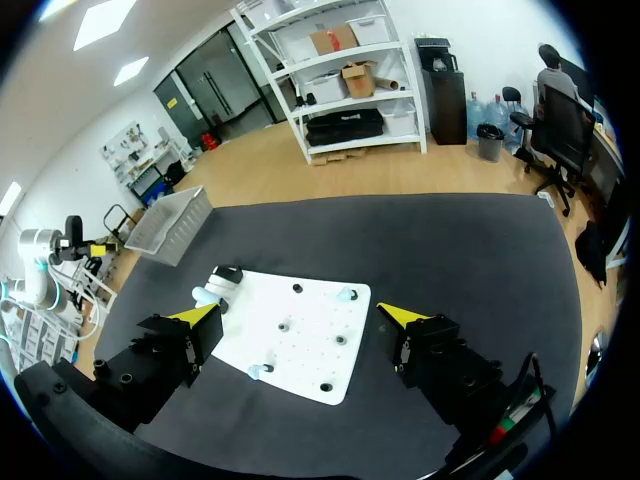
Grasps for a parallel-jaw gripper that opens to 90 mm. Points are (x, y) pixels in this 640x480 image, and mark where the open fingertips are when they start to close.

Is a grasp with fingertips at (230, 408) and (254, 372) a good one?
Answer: No

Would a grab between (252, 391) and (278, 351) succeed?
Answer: Yes

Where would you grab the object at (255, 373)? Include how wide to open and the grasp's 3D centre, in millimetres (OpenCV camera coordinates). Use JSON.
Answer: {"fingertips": [[254, 364], [275, 378]], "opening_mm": 37, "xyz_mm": [-54, 176, 226]}

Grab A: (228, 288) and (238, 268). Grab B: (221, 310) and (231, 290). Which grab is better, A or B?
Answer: A

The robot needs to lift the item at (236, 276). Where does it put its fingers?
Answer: [[215, 281], [253, 267]]

